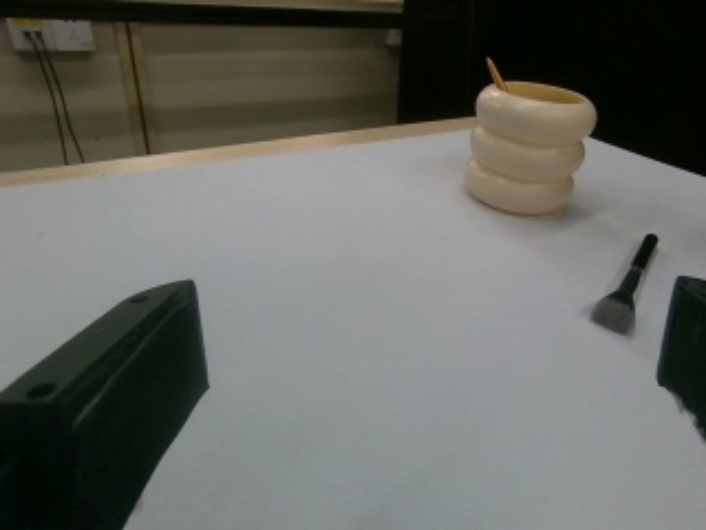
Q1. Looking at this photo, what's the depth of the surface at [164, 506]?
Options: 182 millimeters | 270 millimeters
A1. 182 millimeters

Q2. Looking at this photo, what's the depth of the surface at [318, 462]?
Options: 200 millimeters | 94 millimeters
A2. 200 millimeters

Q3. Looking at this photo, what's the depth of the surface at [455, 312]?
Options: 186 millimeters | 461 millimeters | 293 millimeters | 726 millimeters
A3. 293 millimeters

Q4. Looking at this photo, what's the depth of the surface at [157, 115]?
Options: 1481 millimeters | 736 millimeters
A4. 1481 millimeters

